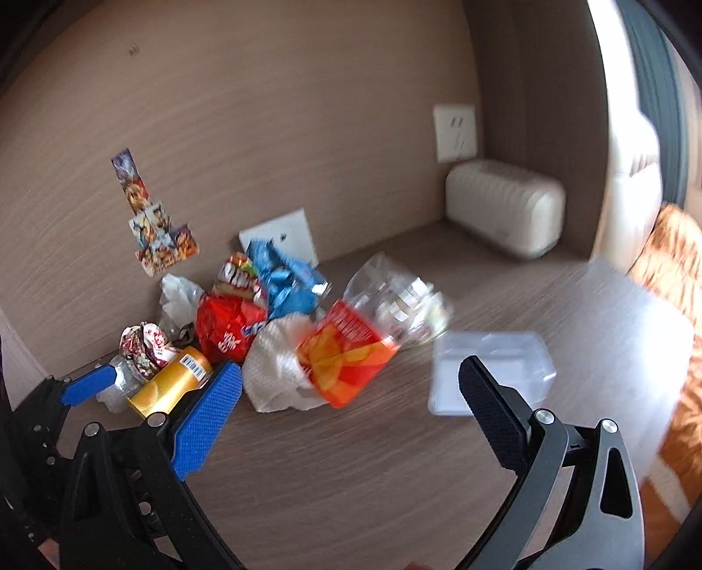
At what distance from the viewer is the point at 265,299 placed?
230 millimetres

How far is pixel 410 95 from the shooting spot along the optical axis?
0.29 m

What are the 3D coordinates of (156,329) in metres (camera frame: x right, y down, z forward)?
(-0.211, 0.044, 0.236)

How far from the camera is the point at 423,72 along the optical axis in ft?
0.90

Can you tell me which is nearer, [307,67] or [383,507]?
[383,507]

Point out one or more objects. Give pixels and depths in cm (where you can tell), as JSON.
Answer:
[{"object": "clear plastic box", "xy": [495, 369]}, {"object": "tissue", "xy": [277, 368], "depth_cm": 20.4}]

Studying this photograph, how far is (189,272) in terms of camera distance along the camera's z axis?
1.000ft

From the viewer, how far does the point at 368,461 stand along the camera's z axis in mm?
158

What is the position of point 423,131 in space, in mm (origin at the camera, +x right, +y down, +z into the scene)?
(103, -222, 325)

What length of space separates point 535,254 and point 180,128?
0.45m

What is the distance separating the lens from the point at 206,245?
0.30 meters

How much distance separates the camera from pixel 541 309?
229 mm

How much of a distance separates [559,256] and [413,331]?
26.7cm

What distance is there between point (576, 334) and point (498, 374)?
104 millimetres

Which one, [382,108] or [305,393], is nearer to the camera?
[305,393]

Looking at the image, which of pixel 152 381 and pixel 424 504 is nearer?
pixel 424 504

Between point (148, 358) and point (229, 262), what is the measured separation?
5.58 inches

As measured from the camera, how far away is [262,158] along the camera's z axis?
0.27m
